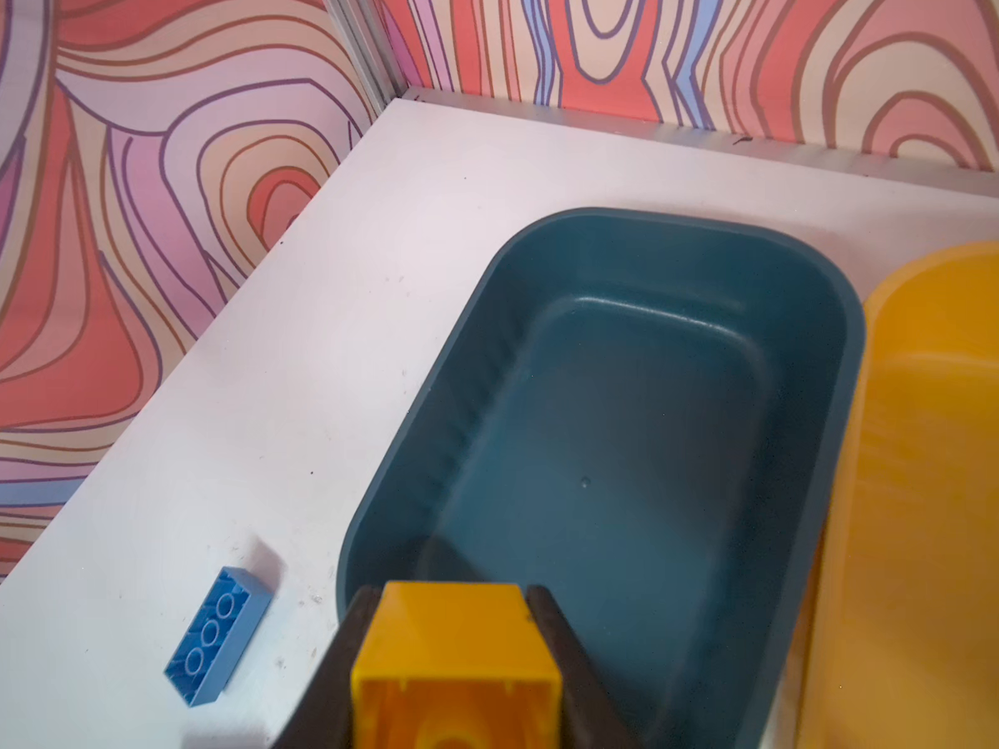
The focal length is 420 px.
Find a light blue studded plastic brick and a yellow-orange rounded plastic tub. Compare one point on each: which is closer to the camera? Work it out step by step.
Light blue studded plastic brick: pixel (214, 641), depth ≈ 25.3 cm
Yellow-orange rounded plastic tub: pixel (938, 625), depth ≈ 16.6 cm
Compare the depths: 16.6 < 25.3
Answer: yellow-orange rounded plastic tub
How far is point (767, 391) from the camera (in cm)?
21.1
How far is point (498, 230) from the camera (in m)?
0.342
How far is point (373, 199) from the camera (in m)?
0.416
